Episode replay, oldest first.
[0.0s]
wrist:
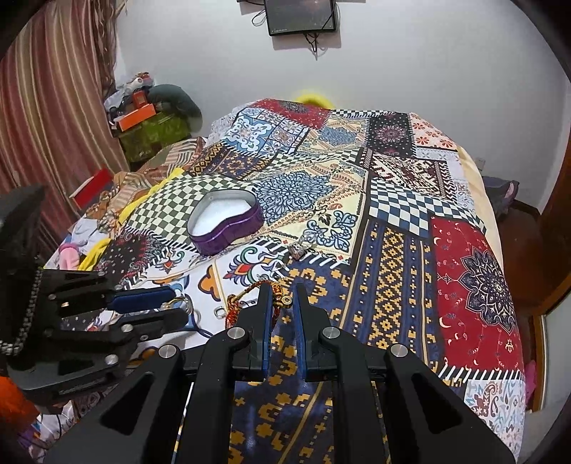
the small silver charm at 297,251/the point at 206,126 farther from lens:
The point at 206,126
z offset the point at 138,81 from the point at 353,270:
92 cm
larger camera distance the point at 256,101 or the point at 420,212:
The point at 256,101
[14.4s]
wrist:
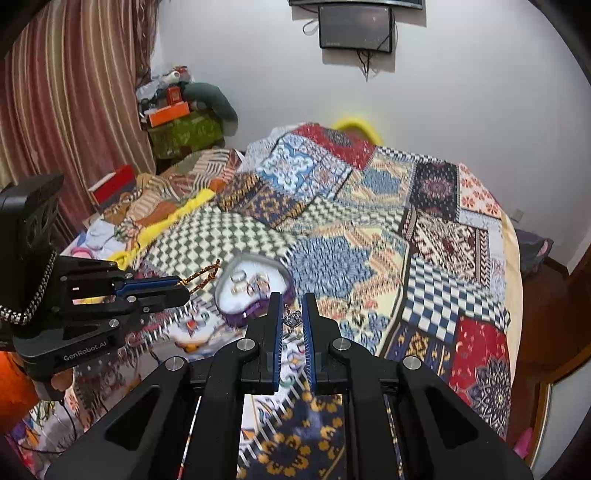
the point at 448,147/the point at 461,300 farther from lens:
The point at 448,147
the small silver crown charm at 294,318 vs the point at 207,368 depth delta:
19 cm
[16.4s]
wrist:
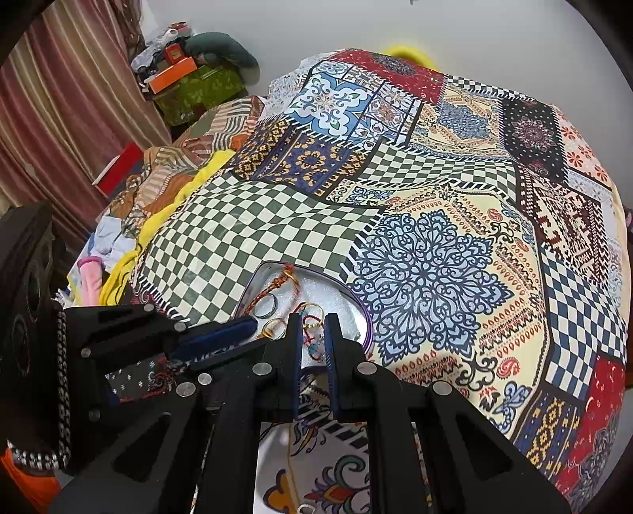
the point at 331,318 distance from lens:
11 cm
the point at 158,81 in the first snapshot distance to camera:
134 cm
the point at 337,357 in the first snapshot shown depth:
7 cm
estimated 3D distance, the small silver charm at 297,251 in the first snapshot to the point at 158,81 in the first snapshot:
204 cm
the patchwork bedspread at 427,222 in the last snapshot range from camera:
20 cm
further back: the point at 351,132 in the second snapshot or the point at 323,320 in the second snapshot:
The point at 351,132 in the second snapshot
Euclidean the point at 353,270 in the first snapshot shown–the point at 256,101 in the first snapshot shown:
72 cm
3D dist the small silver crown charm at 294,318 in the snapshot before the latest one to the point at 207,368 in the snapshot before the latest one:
20 cm
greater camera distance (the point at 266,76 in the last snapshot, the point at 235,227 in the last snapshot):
The point at 266,76 in the last snapshot
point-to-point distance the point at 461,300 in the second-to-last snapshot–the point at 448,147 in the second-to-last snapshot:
118 cm
